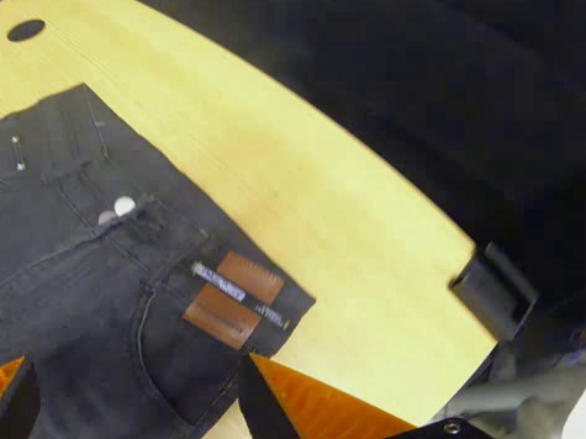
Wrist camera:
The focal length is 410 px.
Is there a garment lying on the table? Yes, there is.
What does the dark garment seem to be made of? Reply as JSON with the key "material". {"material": "denim"}
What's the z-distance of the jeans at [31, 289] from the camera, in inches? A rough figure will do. 9 in
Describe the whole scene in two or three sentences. A pair of dark grey jeans with a brown patch lies on a pale wooden table with a curved edge. Orange and black gripper fingers show at the bottom of the view. The area beyond the table is mostly dark, with some black and grey items at the lower right.
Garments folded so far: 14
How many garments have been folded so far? So far, 14 garments have been folded.
